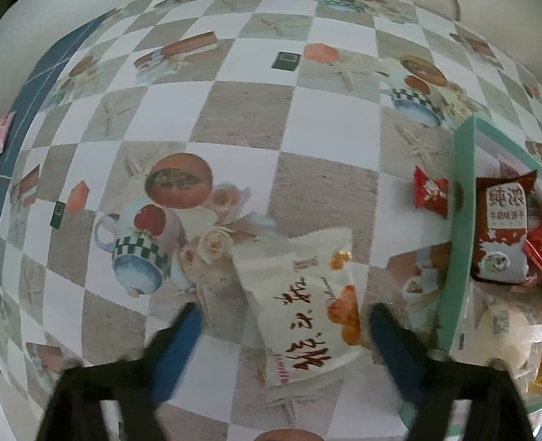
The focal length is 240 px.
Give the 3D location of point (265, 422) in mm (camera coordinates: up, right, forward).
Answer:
(-129, -6, 115)

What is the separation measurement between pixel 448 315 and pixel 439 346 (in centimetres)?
2.0

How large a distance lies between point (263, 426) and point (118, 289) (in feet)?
0.445

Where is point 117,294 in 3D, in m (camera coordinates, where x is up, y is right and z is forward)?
(-0.050, -0.110, 0.140)

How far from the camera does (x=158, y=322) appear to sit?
13.4cm

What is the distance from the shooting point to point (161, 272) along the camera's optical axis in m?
0.141

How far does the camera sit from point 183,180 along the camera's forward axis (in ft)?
0.504

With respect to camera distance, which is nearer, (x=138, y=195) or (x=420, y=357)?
(x=420, y=357)

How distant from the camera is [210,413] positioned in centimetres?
11.8

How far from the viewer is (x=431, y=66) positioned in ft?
0.549

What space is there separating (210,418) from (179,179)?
0.540ft

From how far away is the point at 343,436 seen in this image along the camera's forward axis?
10.8 centimetres

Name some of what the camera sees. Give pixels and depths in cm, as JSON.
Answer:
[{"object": "teal-rimmed tray", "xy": [455, 254], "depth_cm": 12.0}, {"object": "small red candy packet", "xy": [429, 191], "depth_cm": 12.3}]

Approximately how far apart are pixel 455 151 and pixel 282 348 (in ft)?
0.628

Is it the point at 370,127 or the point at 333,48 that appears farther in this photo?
the point at 333,48

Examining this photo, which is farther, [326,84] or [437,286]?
[326,84]

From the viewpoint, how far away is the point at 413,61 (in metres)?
0.169

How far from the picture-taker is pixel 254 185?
0.489 ft
